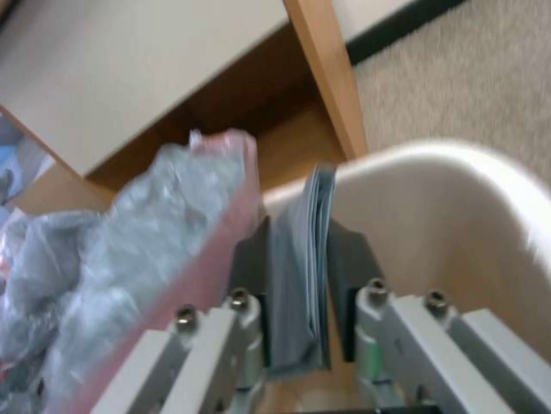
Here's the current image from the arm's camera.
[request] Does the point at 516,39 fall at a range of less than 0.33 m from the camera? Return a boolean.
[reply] False
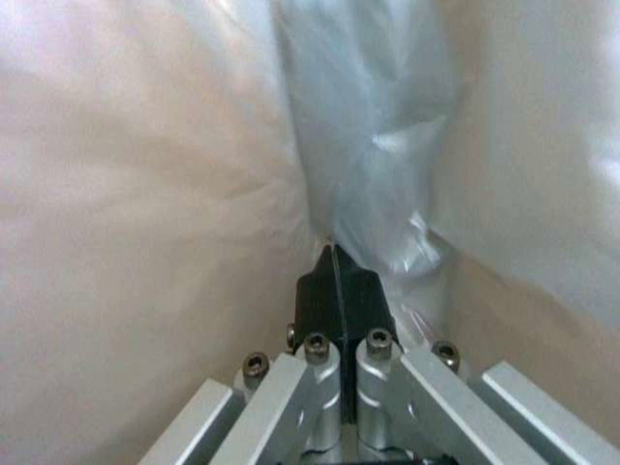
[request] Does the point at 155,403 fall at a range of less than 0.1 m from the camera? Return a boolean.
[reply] False
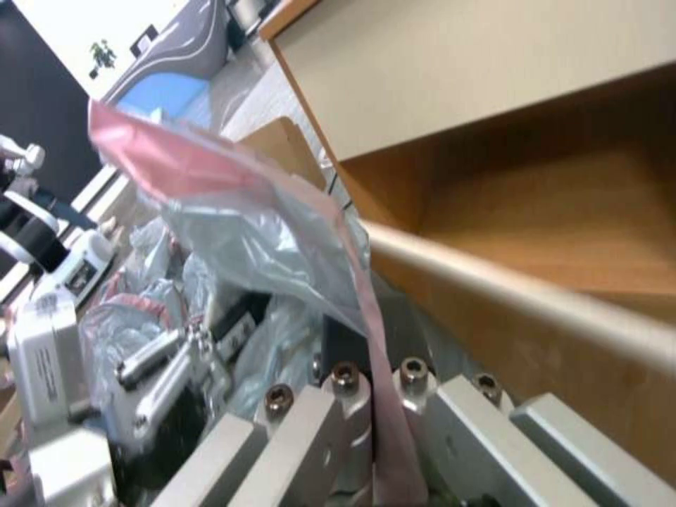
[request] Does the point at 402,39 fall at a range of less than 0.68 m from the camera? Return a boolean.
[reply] True
